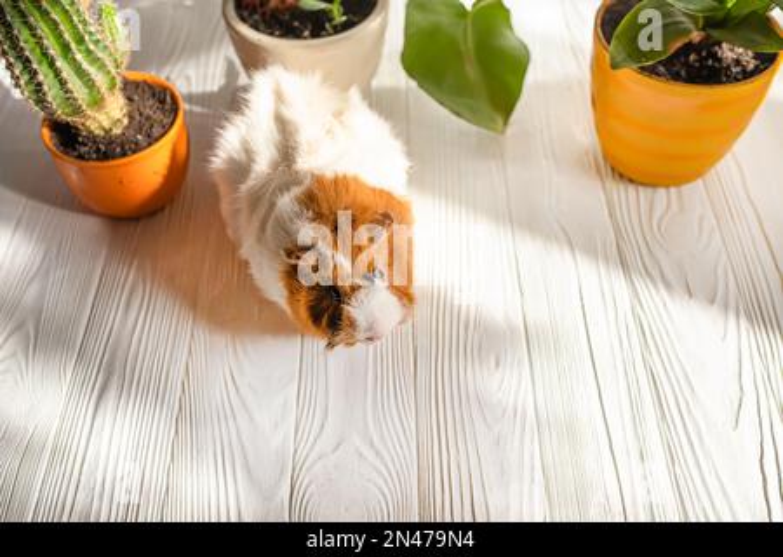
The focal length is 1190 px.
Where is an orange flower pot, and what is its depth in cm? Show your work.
Pixel: (131, 171)
Edge pixels: (73, 194), (188, 141)
Size in pixels = √((188 − 73)² + (194 − 141)²) = 127 px
Real size ≈ 9.6 cm
Depth = focal length × real size ÷ size in pixels = 1190 × 9.6 ÷ 127 = 90.0 cm
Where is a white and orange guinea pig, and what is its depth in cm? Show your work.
Pixel: (321, 208)
Edge pixels: (268, 72), (369, 340)
Size in pixels = √((369 − 268)² + (340 − 72)²) = 286 px
Real size ≈ 19.9 cm
Depth = focal length × real size ÷ size in pixels = 1190 × 19.9 ÷ 286 = 82.8 cm
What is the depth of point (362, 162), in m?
0.85
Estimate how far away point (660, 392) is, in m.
0.84
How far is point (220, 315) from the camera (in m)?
0.89
